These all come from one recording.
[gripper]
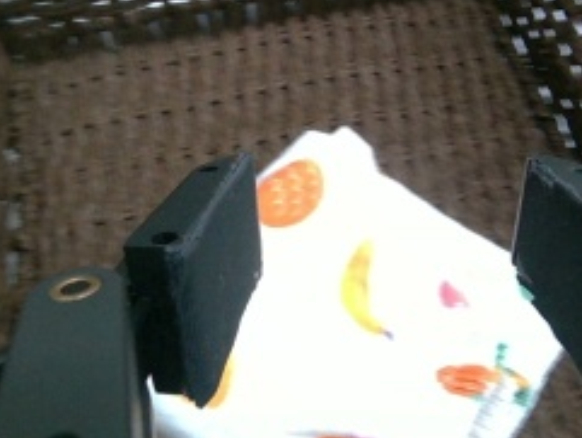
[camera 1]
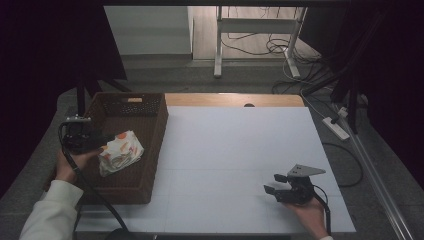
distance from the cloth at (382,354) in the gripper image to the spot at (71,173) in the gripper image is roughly 150 mm
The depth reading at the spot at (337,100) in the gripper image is 254 mm.
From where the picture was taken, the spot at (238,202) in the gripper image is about 104 mm away.
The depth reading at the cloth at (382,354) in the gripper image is 184 mm.
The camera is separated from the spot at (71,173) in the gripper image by 232 mm.
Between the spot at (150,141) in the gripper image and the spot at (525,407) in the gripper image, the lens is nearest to the spot at (525,407) in the gripper image.
